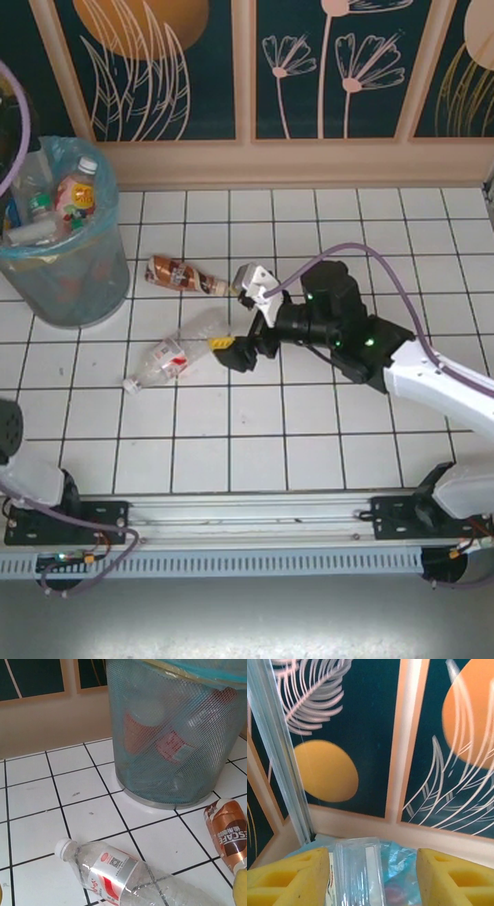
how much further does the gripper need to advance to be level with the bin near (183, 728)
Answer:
about 25.8 cm
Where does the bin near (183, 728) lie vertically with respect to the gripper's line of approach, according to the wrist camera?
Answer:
up 1.2 cm
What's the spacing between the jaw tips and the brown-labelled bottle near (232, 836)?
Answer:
about 30.1 cm
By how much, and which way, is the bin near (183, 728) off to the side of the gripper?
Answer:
right 9.4 cm
